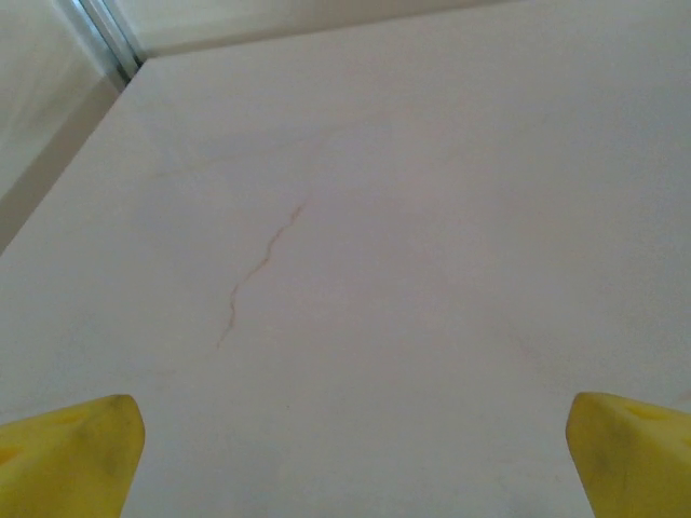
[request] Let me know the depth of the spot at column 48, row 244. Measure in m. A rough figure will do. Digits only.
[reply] 0.28
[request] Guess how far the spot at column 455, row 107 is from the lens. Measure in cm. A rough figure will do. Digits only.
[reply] 28
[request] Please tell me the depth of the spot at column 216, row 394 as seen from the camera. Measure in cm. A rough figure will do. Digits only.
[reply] 19
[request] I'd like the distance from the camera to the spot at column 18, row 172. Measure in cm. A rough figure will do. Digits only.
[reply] 34
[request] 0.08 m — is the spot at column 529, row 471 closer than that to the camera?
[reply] No.
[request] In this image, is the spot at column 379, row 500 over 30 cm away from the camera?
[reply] No.
